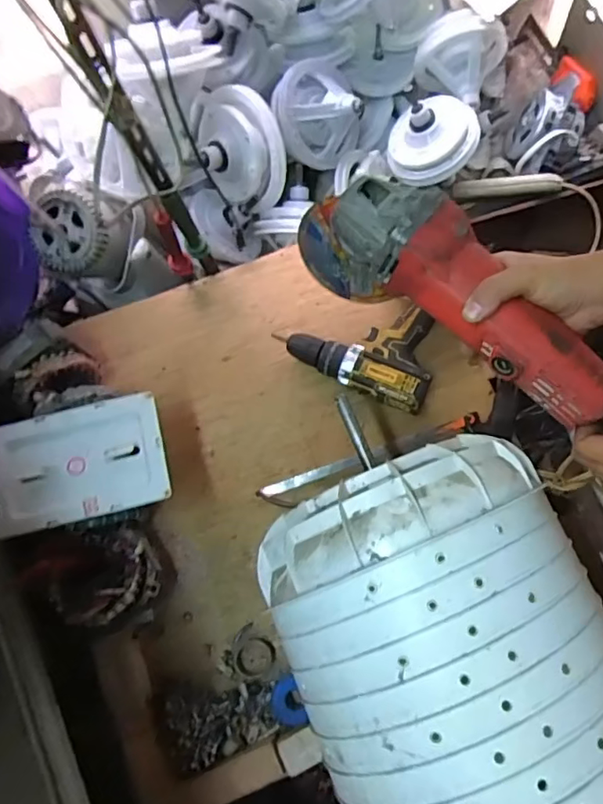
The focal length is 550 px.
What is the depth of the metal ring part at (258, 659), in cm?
66.9
